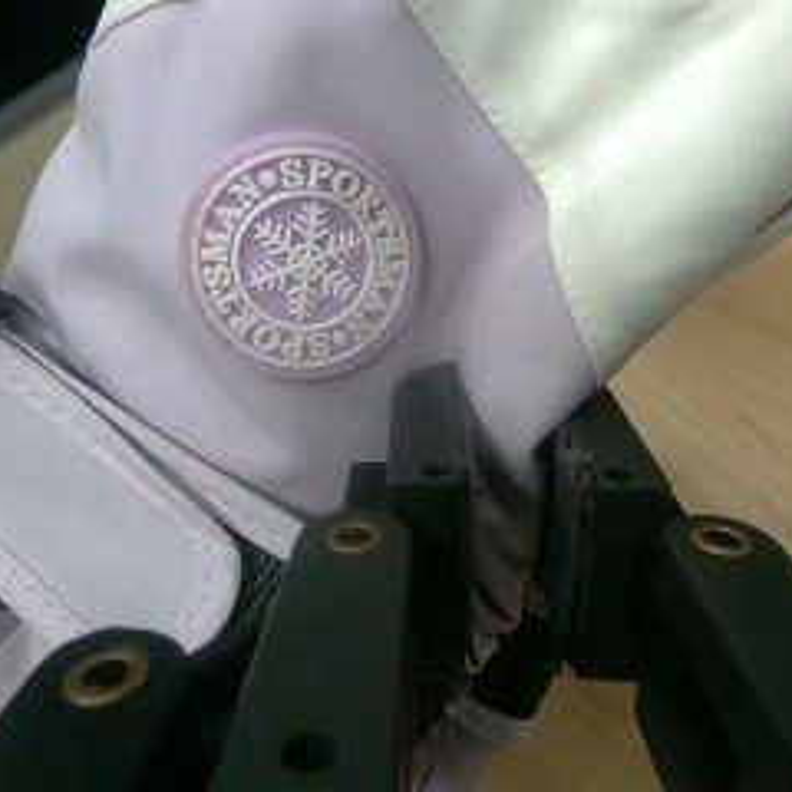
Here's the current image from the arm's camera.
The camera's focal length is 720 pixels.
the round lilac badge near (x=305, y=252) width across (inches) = 1.1
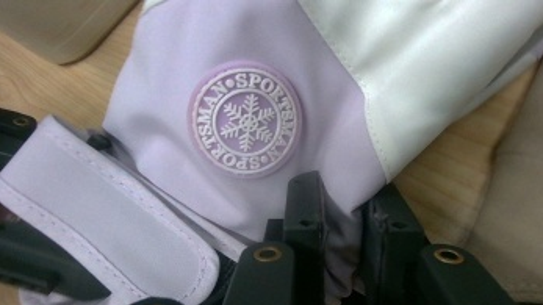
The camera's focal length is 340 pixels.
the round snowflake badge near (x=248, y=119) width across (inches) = 1.1
